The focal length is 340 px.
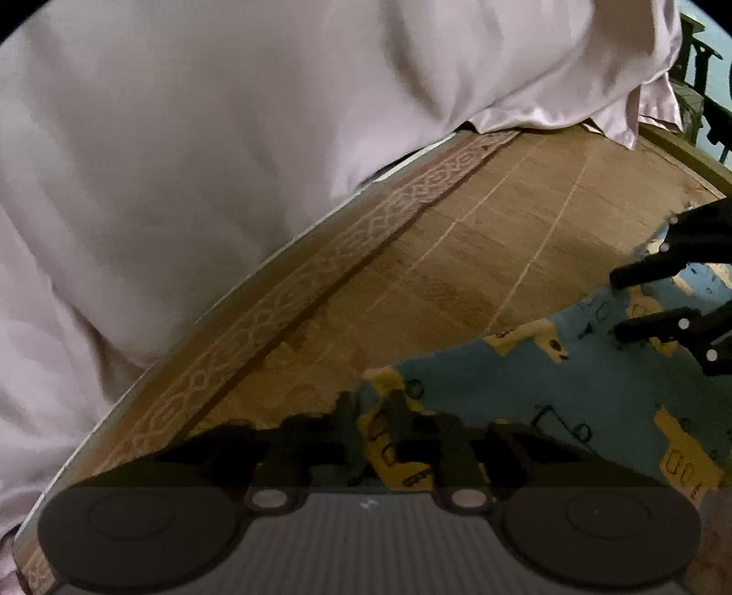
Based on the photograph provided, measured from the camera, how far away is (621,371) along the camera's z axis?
0.557ft

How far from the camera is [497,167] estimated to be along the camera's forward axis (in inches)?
12.09

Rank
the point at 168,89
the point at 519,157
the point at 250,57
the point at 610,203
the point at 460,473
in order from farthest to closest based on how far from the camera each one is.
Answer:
the point at 519,157 > the point at 610,203 > the point at 250,57 > the point at 168,89 > the point at 460,473

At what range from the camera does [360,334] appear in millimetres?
202

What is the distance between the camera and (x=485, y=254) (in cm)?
23.6

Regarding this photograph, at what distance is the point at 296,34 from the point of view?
0.150 metres

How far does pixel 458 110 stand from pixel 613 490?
0.364 meters

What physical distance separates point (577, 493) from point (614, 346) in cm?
17.6

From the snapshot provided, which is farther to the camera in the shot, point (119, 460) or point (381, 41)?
point (381, 41)

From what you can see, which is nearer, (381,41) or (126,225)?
(126,225)

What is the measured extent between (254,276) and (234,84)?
0.427 ft

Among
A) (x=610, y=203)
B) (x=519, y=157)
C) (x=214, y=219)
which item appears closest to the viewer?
(x=214, y=219)

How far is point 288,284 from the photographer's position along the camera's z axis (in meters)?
0.223

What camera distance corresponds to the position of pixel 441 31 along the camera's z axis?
0.222 metres

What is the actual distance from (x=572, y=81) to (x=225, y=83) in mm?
423

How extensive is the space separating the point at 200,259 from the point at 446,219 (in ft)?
0.600

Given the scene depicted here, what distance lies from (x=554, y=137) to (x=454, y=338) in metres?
0.356

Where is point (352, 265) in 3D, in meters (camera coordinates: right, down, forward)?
(-0.013, -0.030, 0.231)

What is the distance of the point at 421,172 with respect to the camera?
29.3cm

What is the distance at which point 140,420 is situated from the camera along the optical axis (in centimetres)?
16.8

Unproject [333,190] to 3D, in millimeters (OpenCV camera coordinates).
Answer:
(-32, -101, 274)

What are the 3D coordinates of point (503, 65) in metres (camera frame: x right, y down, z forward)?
(0.142, -0.262, 0.275)

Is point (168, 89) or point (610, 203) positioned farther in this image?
point (610, 203)
